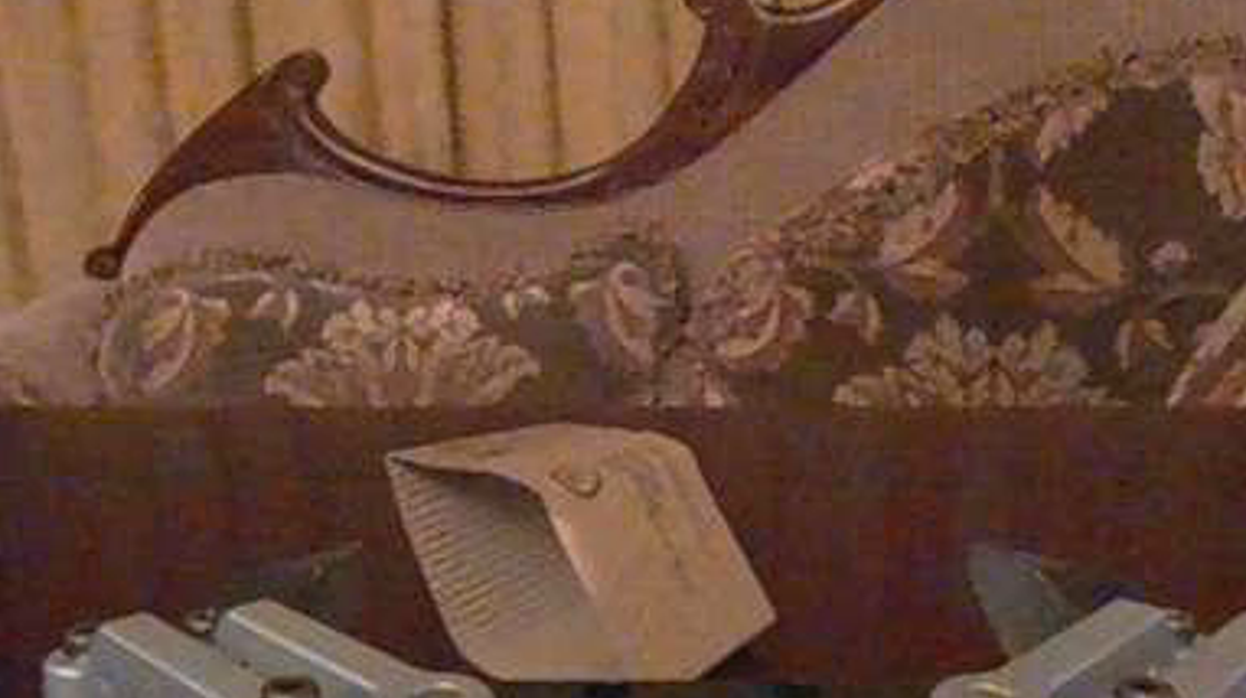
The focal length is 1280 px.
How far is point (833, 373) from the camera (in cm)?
136.8
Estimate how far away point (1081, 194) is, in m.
1.34
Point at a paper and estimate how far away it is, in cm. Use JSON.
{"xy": [575, 546], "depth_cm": 29.9}
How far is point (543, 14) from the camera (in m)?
2.19
